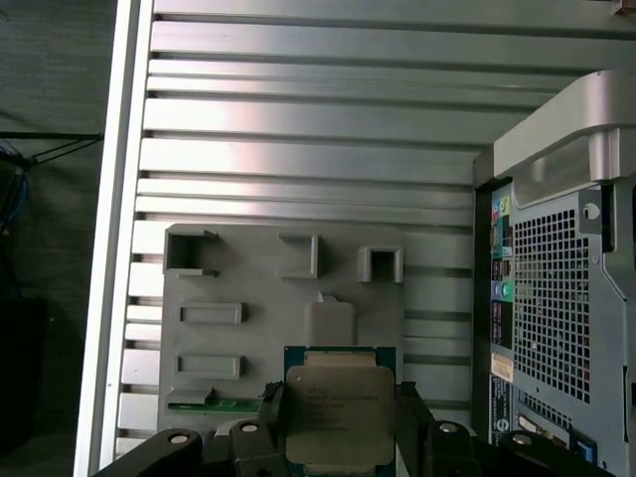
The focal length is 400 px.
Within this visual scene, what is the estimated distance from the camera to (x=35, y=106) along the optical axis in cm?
126.9

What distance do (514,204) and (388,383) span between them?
0.712ft

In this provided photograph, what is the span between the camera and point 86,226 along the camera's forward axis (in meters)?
1.219

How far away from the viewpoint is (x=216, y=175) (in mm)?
371

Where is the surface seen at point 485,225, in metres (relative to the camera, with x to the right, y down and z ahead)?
(0.148, -0.015, 0.343)

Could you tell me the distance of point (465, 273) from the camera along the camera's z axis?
0.360 metres

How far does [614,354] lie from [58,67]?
160.0cm

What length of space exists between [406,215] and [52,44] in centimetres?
146.7

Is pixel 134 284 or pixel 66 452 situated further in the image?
pixel 66 452

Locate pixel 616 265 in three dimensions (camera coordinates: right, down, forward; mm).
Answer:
(157, 12, 205)

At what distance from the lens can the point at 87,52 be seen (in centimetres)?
127.9

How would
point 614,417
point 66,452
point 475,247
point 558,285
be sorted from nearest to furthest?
point 614,417 → point 558,285 → point 475,247 → point 66,452

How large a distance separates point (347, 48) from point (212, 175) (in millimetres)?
178

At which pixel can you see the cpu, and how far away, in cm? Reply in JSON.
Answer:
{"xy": [338, 422], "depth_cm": 15.1}

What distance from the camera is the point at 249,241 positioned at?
35.9cm

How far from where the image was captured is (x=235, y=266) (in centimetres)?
35.7

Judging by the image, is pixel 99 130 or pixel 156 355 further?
pixel 99 130

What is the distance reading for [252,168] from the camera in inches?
14.58
